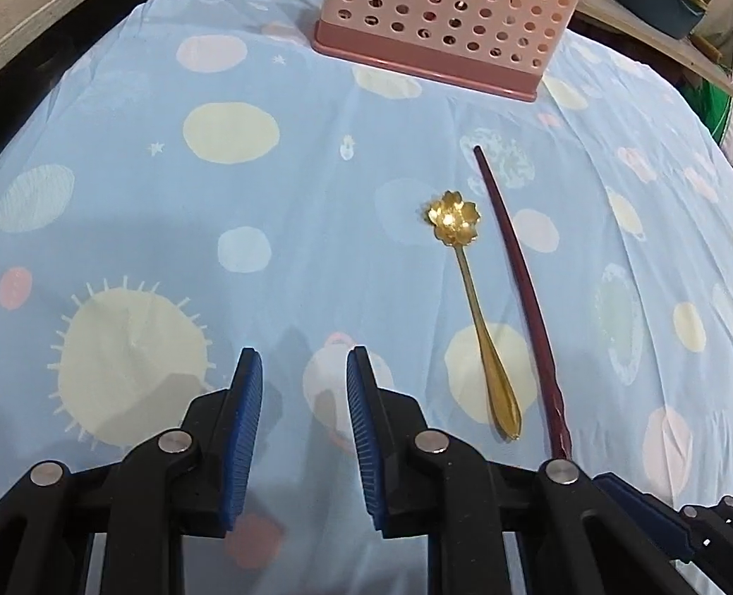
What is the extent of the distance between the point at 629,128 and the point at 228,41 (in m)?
0.357

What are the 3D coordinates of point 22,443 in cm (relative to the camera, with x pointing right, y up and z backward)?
(-12.2, -5.9, -11.6)

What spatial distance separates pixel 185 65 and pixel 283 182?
0.406ft

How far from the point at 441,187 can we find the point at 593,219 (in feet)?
0.347

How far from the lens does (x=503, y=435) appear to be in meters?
0.164

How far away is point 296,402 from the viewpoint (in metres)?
0.153

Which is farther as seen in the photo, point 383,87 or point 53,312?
point 383,87

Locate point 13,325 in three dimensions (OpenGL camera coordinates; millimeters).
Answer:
(-142, -16, -135)

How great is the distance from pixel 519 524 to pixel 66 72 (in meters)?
0.347

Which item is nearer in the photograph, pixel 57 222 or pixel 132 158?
pixel 57 222

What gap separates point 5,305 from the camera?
0.449ft

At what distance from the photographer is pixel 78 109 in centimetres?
19.9

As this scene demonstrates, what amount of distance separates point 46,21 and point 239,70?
6.28 inches

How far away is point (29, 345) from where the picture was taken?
13.3 cm

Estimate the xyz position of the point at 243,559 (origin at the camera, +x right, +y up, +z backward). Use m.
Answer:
(-0.037, -0.089, -0.121)

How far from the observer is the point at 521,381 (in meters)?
0.178

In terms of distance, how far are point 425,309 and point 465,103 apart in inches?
6.61

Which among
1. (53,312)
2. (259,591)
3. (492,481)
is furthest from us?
(53,312)

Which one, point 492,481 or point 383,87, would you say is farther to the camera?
point 383,87

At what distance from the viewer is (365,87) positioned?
0.257 metres

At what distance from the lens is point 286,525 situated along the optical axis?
0.131m

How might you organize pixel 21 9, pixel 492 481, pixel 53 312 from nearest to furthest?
pixel 492 481 → pixel 53 312 → pixel 21 9

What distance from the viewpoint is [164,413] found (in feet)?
0.453
